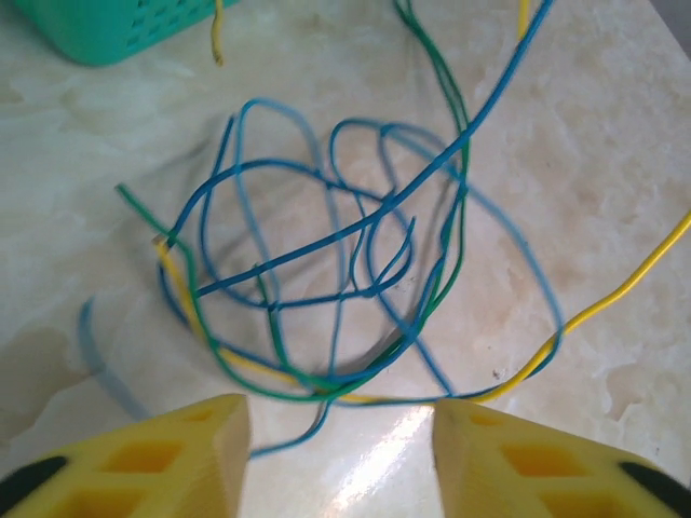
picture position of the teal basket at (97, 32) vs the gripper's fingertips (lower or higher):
Higher.
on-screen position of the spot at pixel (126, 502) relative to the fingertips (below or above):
Below.
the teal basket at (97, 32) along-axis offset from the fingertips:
0.106 m.
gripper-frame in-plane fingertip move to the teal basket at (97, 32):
Left by 0.090 m, up by 0.080 m.
